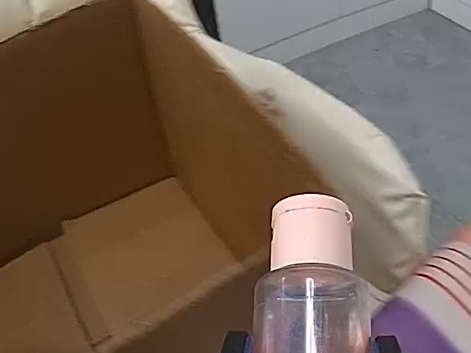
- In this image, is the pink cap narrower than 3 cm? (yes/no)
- Yes
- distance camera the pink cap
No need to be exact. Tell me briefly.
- 12 cm from the camera.
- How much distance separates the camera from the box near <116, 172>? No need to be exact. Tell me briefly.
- Looks like 47 cm.
